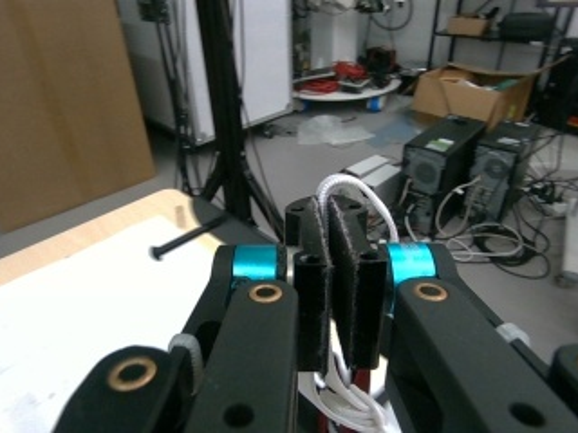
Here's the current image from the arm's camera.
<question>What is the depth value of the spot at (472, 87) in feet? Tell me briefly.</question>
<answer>7.2 feet.</answer>
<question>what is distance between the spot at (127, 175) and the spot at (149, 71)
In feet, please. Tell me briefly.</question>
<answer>Roughly 2.3 feet.</answer>
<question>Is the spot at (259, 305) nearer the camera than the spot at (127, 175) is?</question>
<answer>Yes</answer>
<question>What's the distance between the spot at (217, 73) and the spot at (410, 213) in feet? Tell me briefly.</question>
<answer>Roughly 3.0 feet.</answer>
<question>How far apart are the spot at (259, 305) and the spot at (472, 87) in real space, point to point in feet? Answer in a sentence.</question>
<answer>They're about 8.2 feet apart.</answer>
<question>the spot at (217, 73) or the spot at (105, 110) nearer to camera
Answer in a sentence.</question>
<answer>The spot at (217, 73) is closer.</answer>
